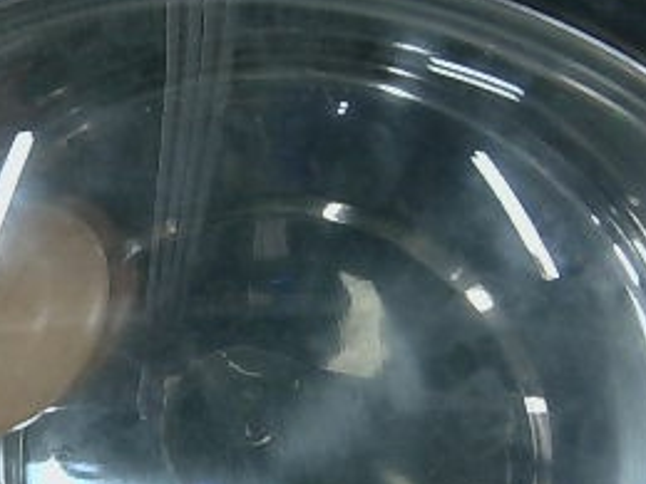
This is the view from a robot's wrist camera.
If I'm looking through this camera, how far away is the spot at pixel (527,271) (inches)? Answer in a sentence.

Looking through the camera, the spot at pixel (527,271) is about 10.5 in away.

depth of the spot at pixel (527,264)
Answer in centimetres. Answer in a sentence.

In camera coordinates, the spot at pixel (527,264) has a depth of 26.6 cm.

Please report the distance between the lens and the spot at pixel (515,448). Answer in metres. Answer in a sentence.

From the viewpoint of this photo, the spot at pixel (515,448) is 0.279 m away.

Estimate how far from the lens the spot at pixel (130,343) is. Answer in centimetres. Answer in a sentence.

The spot at pixel (130,343) appears at a camera distance of 27.0 cm.

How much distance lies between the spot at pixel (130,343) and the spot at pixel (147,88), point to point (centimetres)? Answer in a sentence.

The segment joining the spot at pixel (130,343) and the spot at pixel (147,88) has a length of 7.2 cm.

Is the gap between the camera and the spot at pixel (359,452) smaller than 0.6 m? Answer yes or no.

yes

